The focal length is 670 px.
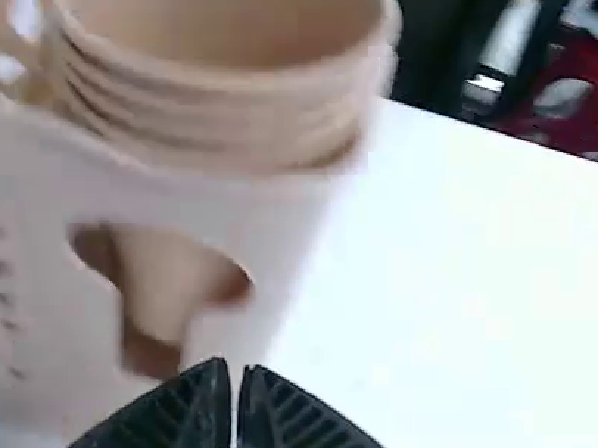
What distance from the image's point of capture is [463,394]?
317 mm

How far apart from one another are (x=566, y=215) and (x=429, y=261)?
102 mm

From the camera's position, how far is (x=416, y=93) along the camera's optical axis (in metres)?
0.683

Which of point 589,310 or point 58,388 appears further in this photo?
point 589,310

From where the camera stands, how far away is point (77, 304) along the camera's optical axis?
198 millimetres

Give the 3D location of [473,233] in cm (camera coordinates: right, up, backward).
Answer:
(9.9, -0.6, -39.0)

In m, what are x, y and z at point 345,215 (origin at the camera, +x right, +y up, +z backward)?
(0.026, 0.004, -0.380)

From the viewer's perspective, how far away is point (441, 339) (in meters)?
0.335

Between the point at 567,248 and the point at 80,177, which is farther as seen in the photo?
the point at 567,248

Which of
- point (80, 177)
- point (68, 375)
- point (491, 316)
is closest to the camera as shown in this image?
point (80, 177)

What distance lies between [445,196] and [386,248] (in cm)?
6.1

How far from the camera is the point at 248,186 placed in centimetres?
15.0

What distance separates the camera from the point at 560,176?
1.445 ft

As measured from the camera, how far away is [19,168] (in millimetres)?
155

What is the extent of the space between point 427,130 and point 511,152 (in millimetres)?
55

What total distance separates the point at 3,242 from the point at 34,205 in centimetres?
2.1

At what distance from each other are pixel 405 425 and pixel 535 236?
0.155 metres

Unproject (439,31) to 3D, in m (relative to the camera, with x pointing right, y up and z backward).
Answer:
(0.126, 0.173, -0.629)

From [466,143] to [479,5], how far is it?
8.62 inches

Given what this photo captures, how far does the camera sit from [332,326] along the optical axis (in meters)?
0.327

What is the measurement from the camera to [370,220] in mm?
381

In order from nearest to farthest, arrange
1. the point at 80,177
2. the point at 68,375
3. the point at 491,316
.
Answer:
the point at 80,177
the point at 68,375
the point at 491,316

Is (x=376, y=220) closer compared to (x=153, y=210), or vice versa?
(x=153, y=210)
